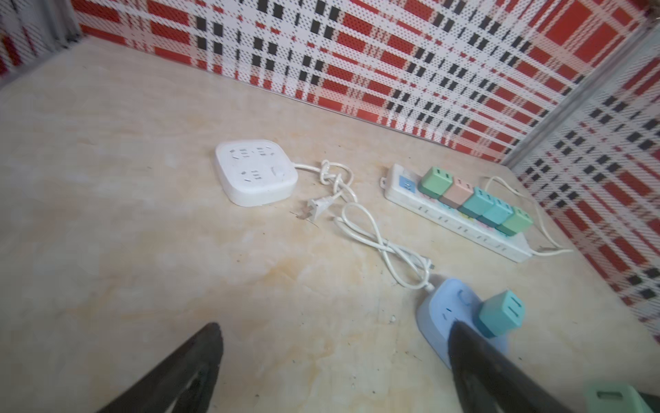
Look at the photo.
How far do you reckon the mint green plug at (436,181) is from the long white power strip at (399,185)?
Somewhere around 6.2 cm.
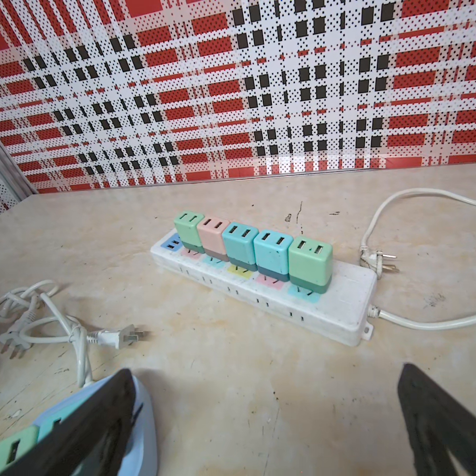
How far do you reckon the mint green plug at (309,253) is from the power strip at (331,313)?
Somewhere around 5.7 cm.
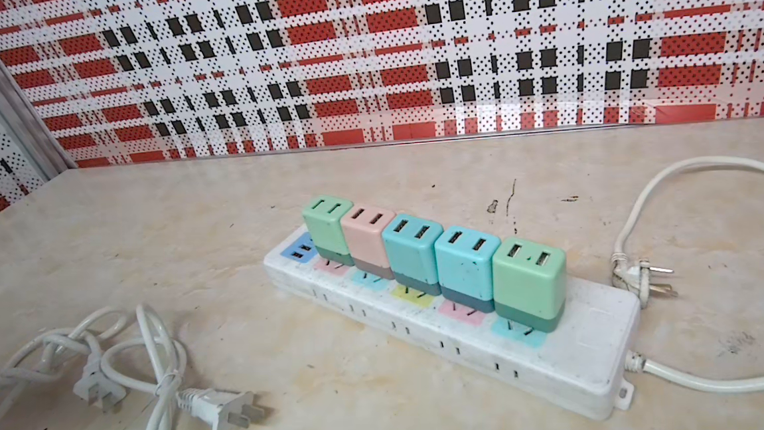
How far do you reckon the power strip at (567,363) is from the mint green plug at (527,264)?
Somewhere around 5.9 cm.
